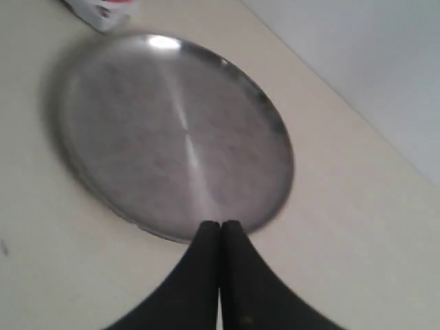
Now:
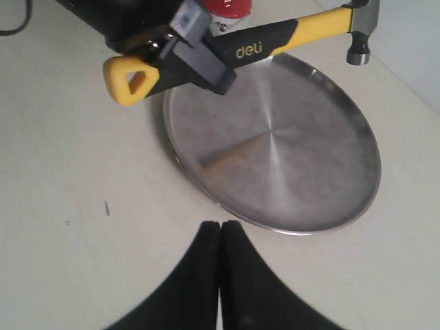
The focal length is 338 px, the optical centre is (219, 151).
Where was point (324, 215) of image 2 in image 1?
[247, 217]
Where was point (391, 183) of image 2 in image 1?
[305, 173]
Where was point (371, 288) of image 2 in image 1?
[295, 283]
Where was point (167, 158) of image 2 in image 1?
[67, 177]
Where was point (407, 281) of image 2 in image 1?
[326, 269]
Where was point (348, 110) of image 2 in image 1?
[261, 103]
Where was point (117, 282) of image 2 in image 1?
out of view
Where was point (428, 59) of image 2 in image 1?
[330, 47]
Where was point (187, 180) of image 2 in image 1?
[94, 201]
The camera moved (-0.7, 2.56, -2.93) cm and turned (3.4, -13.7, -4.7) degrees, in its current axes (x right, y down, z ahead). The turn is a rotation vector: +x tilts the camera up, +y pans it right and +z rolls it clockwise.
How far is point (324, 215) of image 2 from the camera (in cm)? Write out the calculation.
Same point in image 1: (247, 217)
Lens distortion: small
Without the rotation = (247, 217) rotated by (-3.4, 13.7, 4.7) degrees = (326, 248)
Parallax in y = 248 − 215 = 33 px
Pixels from centre = 248 − 151 = 97 px
Depth = (focal length × move down − pixels from centre × move ahead) ÷ parallax = (338 × 2.56 − 97 × (-2.93)) ÷ 33 = (865.28 − (-284.21)) ÷ 33 = 1149.49 ÷ 33 = 34.8 cm
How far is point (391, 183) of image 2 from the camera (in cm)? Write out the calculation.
Same point in image 1: (305, 173)
Lens distortion: small
Without the rotation = (305, 173) rotated by (-3.4, 13.7, 4.7) degrees = (396, 208)
Parallax in y = 208 − 183 = 25 px
Pixels from centre = 208 − 151 = 57 px
Depth = (focal length × move down − pixels from centre × move ahead) ÷ parallax = (338 × 2.56 − 57 × (-2.93)) ÷ 25 = (865.28 − (-167.01)) ÷ 25 = 1032.29 ÷ 25 = 41.3 cm
